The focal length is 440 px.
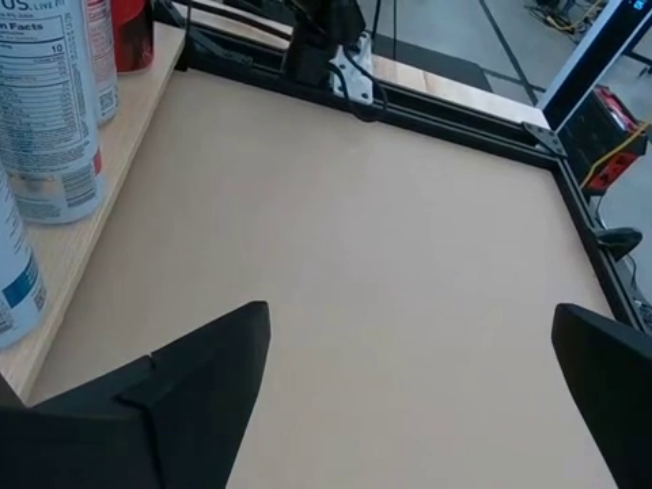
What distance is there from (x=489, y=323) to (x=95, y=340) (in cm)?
31.6

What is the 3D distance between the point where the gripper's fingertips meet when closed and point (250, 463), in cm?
21.4

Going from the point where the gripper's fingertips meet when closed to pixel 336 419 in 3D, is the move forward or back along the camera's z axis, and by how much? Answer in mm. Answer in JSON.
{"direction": "forward", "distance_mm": 197}

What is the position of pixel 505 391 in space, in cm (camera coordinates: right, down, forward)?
(15.1, 12.4, 35.1)

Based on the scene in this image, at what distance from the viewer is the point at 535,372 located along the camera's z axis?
0.37 m

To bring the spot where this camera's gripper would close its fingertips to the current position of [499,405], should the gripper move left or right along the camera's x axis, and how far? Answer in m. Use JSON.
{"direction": "right", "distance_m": 0.119}

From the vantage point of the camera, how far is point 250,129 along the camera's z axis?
1.572 ft

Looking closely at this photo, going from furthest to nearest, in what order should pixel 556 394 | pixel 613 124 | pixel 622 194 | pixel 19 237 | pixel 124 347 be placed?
pixel 622 194
pixel 613 124
pixel 556 394
pixel 124 347
pixel 19 237

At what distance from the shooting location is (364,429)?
11.98 inches

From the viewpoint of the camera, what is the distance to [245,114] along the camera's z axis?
0.49 metres

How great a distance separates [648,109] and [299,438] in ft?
14.40

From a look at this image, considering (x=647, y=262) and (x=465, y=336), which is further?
(x=647, y=262)

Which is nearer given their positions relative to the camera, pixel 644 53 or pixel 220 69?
pixel 220 69

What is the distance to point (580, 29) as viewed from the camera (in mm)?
4067

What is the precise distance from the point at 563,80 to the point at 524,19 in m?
2.44

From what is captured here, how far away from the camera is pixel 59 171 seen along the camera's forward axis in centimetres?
26.5

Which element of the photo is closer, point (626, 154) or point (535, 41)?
point (626, 154)

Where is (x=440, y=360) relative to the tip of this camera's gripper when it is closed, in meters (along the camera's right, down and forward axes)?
(0.074, 0.077, 0.247)

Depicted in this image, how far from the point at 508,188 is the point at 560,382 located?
0.26 metres

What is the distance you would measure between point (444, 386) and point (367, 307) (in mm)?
90

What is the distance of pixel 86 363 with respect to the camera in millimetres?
290

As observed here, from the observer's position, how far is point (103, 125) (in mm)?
365

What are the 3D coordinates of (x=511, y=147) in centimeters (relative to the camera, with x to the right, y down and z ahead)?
(25.7, -13.5, 58.5)

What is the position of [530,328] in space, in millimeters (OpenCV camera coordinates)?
(197, 81, 403)

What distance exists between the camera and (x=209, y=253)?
1.200 feet

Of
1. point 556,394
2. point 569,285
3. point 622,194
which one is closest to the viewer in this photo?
point 556,394

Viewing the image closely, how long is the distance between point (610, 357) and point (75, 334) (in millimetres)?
312
